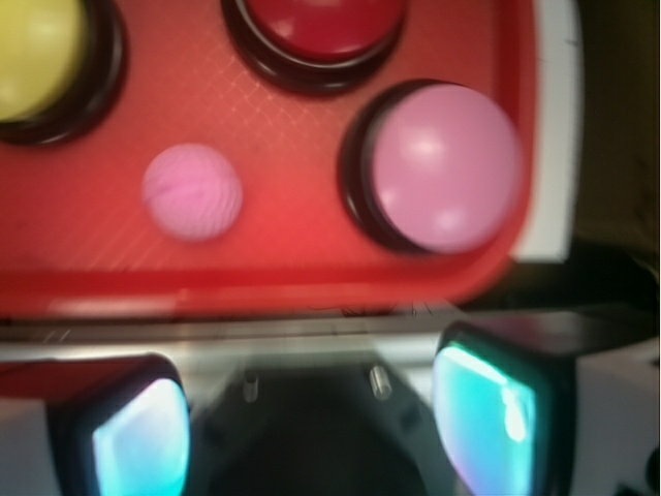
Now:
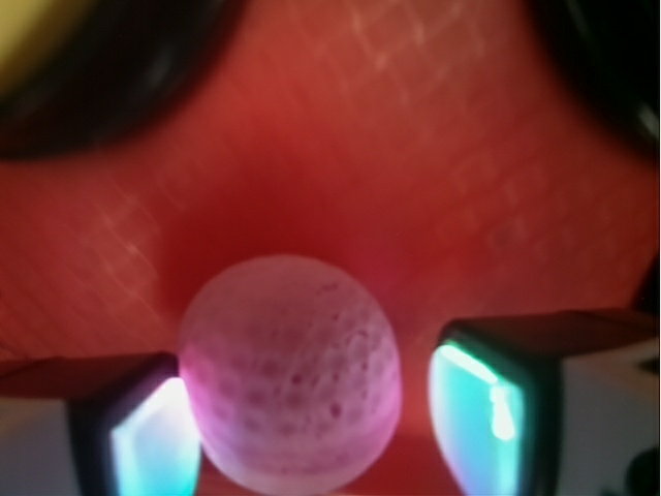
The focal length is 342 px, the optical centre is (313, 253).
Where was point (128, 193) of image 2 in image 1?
[102, 157]
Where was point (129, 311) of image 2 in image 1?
[107, 216]
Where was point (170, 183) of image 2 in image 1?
[121, 149]
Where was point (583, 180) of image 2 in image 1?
[310, 118]
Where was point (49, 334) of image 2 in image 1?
[64, 238]
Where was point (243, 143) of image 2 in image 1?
[151, 126]
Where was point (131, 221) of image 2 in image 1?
[105, 170]
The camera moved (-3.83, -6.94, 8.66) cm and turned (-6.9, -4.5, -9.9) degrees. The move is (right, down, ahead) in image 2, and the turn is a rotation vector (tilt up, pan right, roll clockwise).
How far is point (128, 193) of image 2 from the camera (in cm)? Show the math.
In image 1: (102, 157)
Lens distortion: too large to triangulate
Estimated depth ≈ 7.5 cm
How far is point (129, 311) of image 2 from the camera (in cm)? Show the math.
In image 1: (107, 216)
Lens distortion: too large to triangulate
Estimated depth ≈ 8.3 cm
